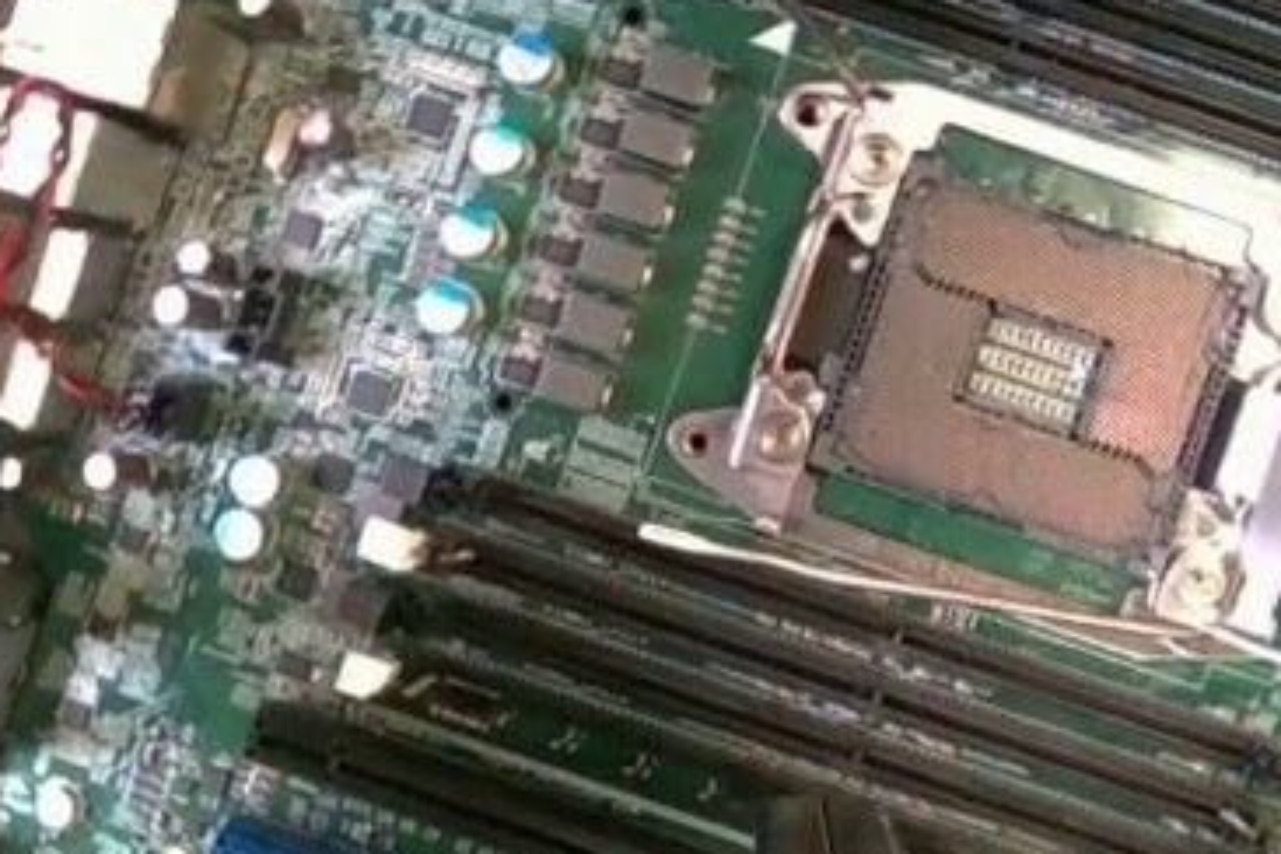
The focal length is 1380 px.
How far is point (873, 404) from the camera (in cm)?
22.1
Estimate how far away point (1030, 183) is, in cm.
22.1
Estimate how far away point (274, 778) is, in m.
0.231
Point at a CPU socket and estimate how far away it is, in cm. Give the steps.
Location: (1037, 372)
Opposite edges: (860, 315), (1210, 426)
Span in pixels = sqrt((1210 - 860)**2 + (426 - 315)**2) = 367 px
Physical span ~ 5.8 cm
Depth = focal length * physical span / span in pixels = 1380 * 5.8 / 367 = 21.8 cm
